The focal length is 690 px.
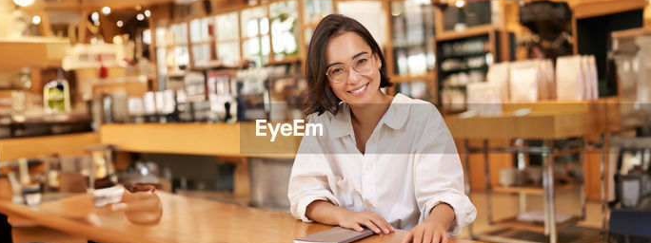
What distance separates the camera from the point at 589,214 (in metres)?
5.66

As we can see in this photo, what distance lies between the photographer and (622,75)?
4.29 meters

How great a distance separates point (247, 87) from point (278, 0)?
70 cm

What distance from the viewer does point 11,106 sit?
15.5 ft

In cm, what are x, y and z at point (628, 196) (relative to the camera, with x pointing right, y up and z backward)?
(178, -44, -388)

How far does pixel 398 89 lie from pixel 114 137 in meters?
3.35

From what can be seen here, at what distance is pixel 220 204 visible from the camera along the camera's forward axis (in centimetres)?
257

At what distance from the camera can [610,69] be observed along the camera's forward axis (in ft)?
15.6

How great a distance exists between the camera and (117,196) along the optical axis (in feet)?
9.52

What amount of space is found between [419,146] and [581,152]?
3.63 meters

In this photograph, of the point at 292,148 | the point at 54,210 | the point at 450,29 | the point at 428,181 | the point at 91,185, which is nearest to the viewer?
the point at 428,181

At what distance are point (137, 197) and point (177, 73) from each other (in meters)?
2.55

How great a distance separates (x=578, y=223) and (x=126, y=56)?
3.65 metres

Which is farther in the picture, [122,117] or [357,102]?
[122,117]

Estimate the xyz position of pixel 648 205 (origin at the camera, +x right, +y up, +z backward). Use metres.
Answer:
(1.86, -0.49, -3.78)

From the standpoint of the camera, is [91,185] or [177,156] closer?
[91,185]

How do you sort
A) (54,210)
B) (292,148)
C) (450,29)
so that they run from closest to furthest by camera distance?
(54,210)
(292,148)
(450,29)

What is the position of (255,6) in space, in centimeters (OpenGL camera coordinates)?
(-51, 86, -530)

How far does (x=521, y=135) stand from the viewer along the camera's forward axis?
4285mm

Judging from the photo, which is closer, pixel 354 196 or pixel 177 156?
pixel 354 196

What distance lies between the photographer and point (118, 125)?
5.17m

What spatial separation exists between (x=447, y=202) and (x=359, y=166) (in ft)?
0.97

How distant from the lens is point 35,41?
4.89 m
